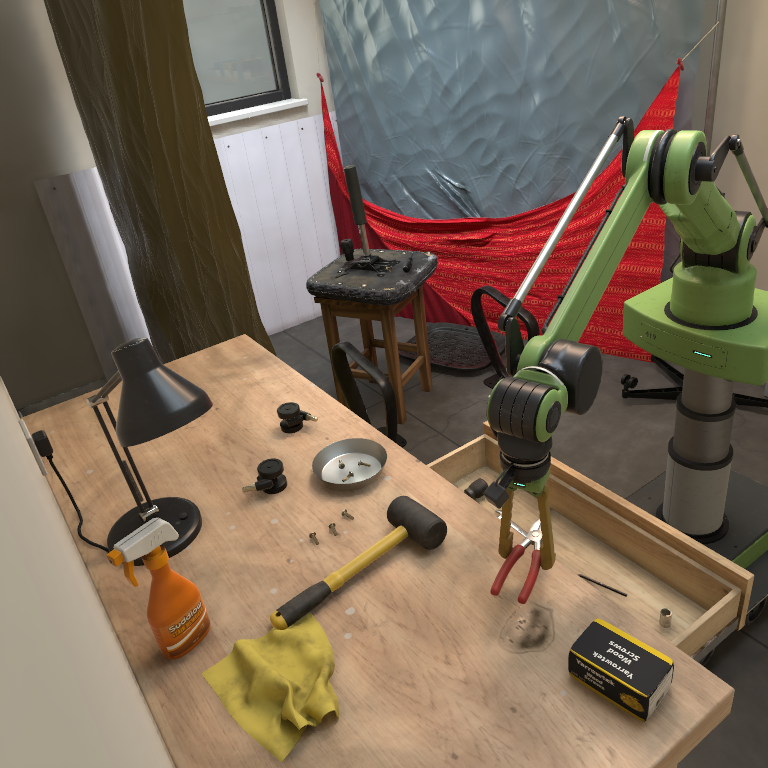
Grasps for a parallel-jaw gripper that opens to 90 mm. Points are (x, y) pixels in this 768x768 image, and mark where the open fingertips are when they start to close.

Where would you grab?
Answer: [[250, 478], [291, 467]]

